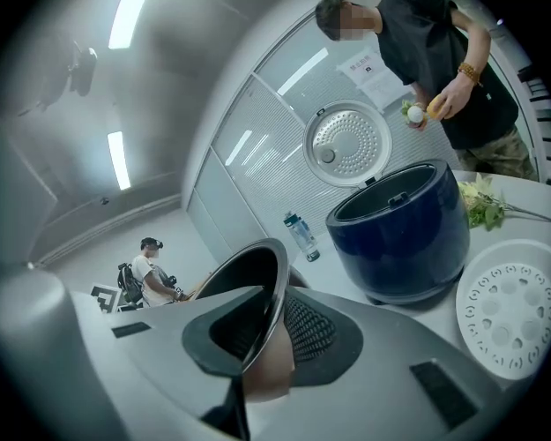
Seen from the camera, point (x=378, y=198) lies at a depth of 0.31 m.
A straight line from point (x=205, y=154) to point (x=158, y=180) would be 1.74 m long.
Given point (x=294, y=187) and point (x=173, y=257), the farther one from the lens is point (x=173, y=257).
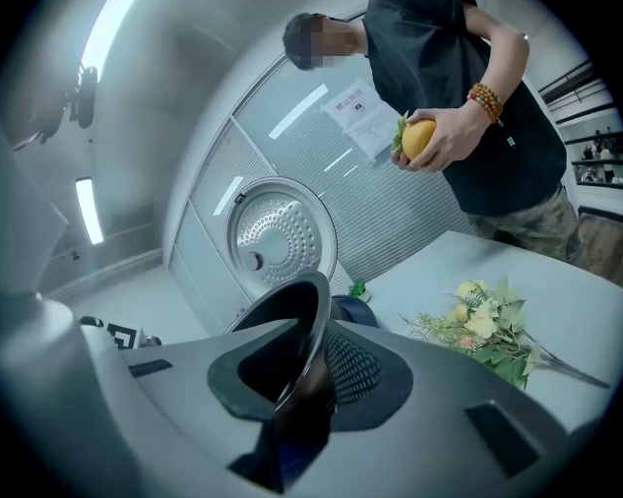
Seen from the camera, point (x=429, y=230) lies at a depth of 0.74 m.
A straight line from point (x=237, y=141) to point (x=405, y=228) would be 1.43 m long.
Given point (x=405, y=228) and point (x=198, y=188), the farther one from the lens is point (x=198, y=188).
